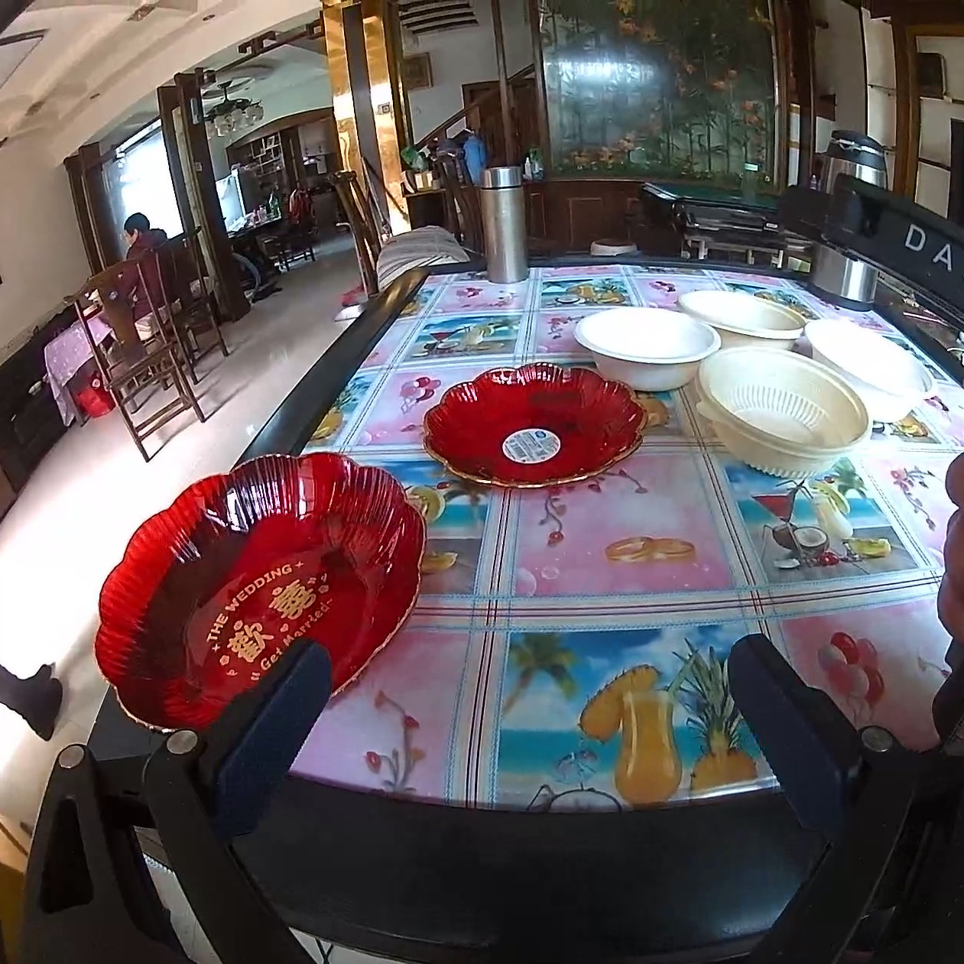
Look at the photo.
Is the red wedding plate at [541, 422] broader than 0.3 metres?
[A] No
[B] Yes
A
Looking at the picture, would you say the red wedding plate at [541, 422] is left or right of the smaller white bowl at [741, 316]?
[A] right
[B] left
B
